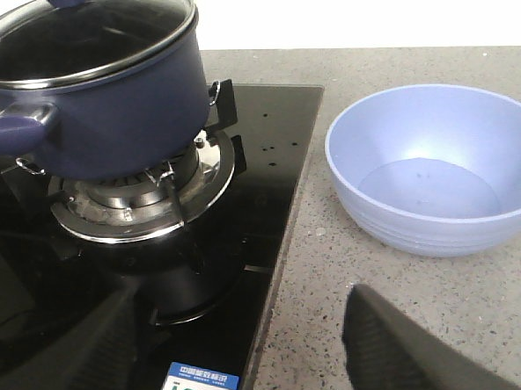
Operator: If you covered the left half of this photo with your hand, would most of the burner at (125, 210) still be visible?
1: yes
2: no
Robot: 2
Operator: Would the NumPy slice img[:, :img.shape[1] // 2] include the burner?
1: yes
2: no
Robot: 1
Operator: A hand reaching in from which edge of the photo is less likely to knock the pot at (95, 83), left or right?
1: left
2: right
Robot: 2
